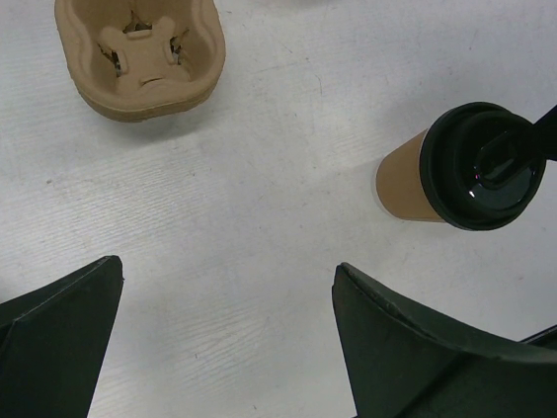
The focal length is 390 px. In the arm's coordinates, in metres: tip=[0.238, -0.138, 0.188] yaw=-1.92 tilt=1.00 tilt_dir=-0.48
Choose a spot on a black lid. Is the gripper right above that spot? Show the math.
Black lid: pixel (470, 202)
Spot straight below the gripper: (192, 265)
Gap right in the image ≈ 0.170 m
Gap up in the image ≈ 0.043 m
Image right, in the arm's axes = (cos(yaw), sin(yaw)) = (cos(-1.92), sin(-1.92)) = (-0.342, -0.940)
Image up, in the arm's axes = (-sin(yaw), cos(yaw)) = (0.940, -0.342)
Move = gap right · image right + gap up · image up = 0.170 · (-0.342, -0.940) + 0.043 · (0.940, -0.342) = (-0.018, -0.175) m
Target = tip + move = (0.238, -0.138) + (-0.018, -0.175) = (0.220, -0.313) m
Length of the move = √((-0.018)² + (-0.175)²) = 0.176 m
Lined up (within 0.02 m)? 0.176 ≥ 0.02, so no
